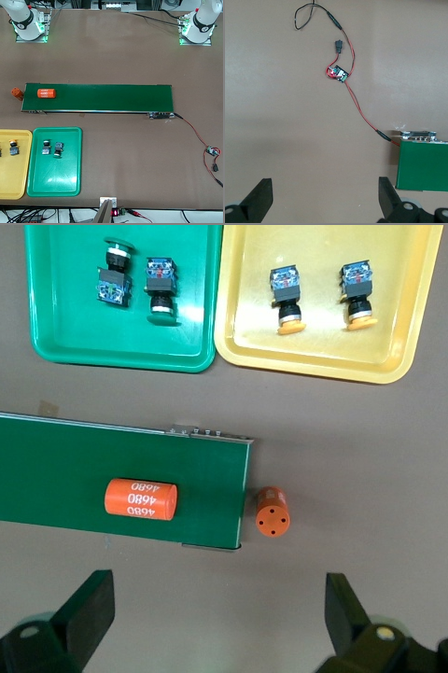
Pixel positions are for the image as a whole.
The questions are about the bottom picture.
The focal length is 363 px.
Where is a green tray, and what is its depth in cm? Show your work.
Pixel: (68, 334)
Edge pixels: (29, 298), (215, 298)
Span in pixels = 215 − 29 = 186 px
Actual span ≈ 25.0 cm
Depth = focal length × actual span / span in pixels = 363 × 25.0 / 186 = 48.8 cm
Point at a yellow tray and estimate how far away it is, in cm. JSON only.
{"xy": [319, 351], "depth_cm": 50.3}
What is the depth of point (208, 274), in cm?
47.8
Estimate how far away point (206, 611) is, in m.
0.606
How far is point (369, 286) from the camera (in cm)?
45.3
